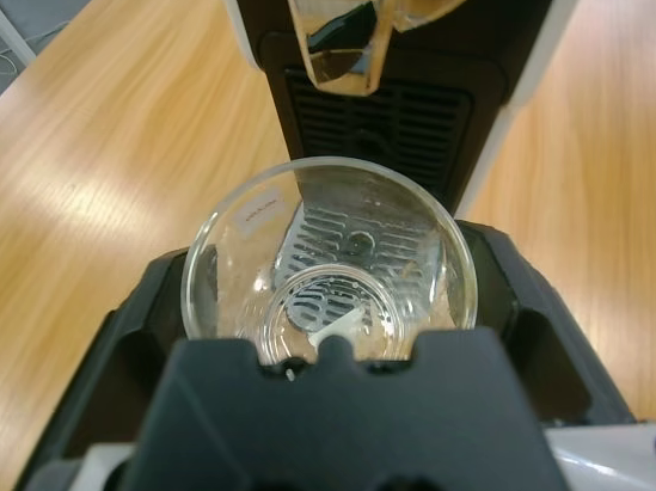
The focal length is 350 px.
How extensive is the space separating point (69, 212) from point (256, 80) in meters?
0.177

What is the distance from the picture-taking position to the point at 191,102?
0.986 feet

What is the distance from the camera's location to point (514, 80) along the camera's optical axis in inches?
4.42

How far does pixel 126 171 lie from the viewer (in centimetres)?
27.1

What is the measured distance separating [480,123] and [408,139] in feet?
0.091

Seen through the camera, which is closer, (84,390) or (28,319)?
(84,390)

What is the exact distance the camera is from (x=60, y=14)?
1.898 metres

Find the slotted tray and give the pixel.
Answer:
(359, 234)

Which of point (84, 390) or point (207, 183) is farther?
point (207, 183)

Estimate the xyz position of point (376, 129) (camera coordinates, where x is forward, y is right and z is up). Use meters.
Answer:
(0.145, 0.020, 0.047)

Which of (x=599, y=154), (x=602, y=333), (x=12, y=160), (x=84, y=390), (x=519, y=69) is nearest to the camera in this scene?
(x=84, y=390)

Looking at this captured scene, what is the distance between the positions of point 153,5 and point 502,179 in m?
0.381

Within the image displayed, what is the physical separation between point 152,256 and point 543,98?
304 millimetres

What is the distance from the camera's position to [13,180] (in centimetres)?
27.7

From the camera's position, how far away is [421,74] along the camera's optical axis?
0.119m

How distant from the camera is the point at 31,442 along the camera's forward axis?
0.186 metres

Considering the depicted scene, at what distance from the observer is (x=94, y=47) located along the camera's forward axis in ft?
1.145

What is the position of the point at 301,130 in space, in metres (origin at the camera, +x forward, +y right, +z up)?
(0.156, -0.011, 0.049)
